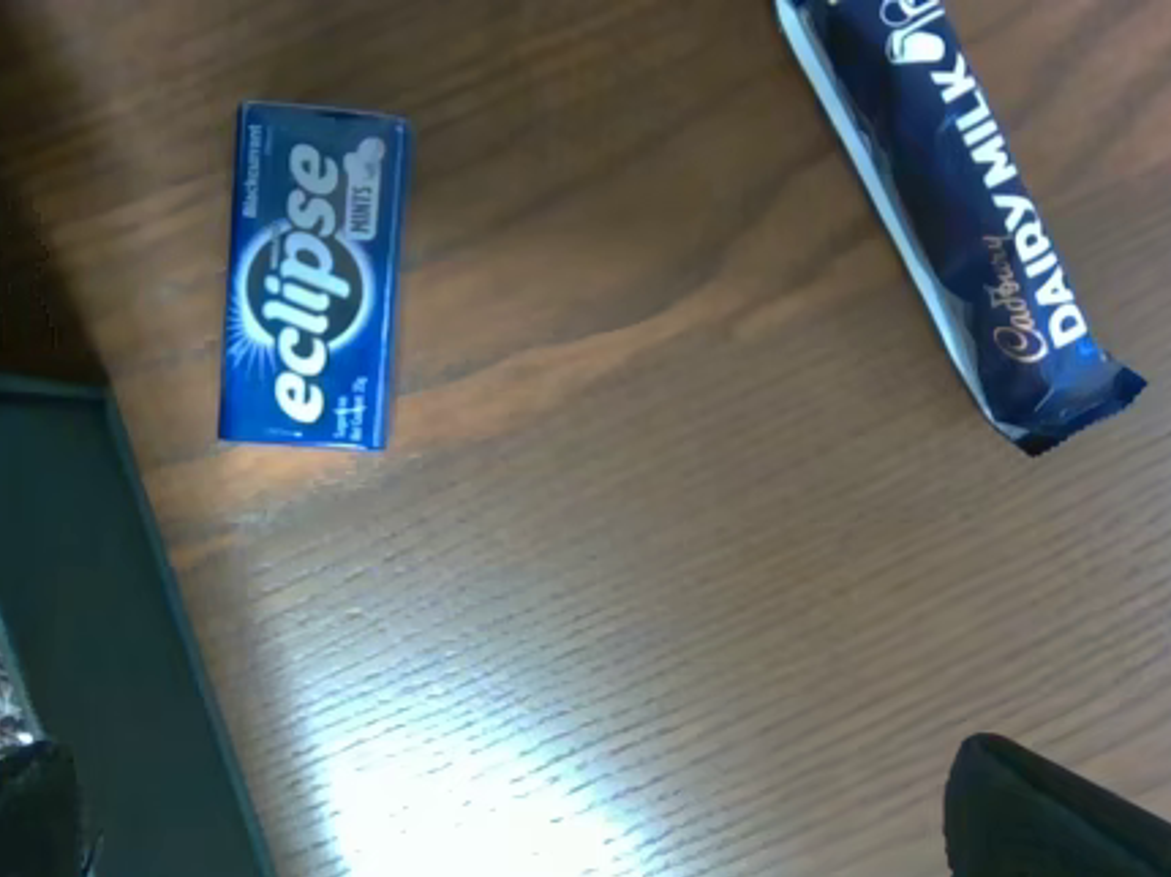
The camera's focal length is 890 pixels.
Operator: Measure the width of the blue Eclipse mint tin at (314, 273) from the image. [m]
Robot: 0.04 m
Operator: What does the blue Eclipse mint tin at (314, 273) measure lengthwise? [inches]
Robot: 3 in
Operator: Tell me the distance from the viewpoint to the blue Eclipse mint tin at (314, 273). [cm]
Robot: 20 cm
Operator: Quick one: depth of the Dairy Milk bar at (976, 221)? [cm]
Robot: 21 cm
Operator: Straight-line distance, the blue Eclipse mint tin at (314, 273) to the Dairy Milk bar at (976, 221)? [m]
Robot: 0.16 m
